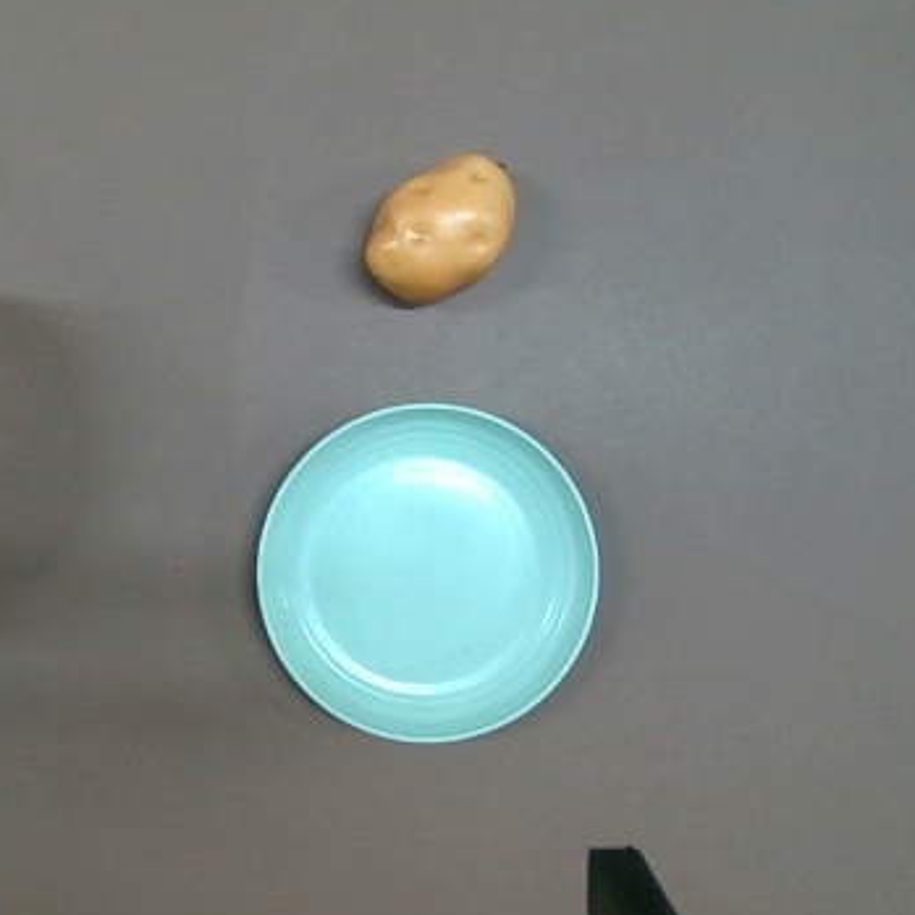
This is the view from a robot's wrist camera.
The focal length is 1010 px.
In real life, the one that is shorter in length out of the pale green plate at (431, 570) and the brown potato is the brown potato.
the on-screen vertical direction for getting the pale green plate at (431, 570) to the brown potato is up
